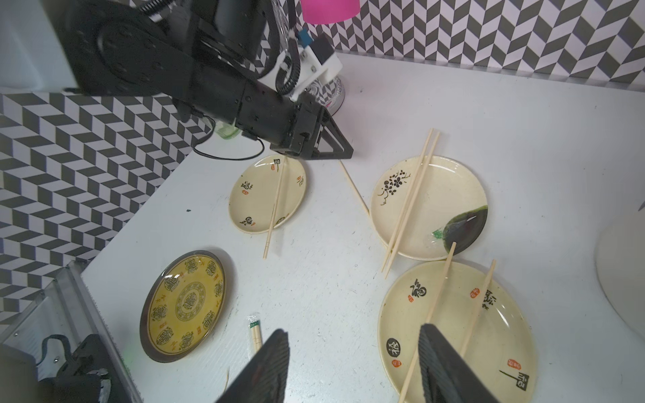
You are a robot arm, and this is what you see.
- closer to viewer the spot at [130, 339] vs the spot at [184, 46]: the spot at [184, 46]
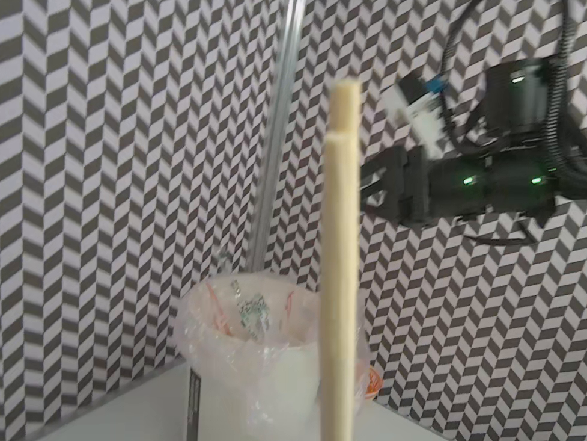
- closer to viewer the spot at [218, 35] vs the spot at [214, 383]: the spot at [214, 383]
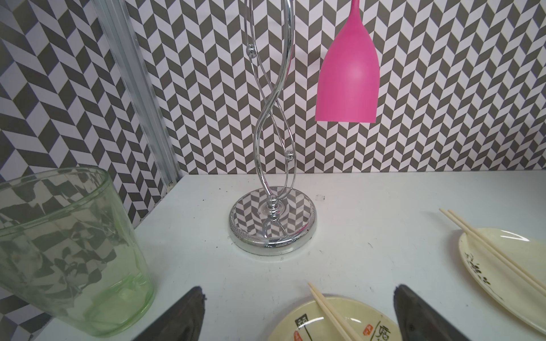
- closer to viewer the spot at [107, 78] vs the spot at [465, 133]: the spot at [107, 78]
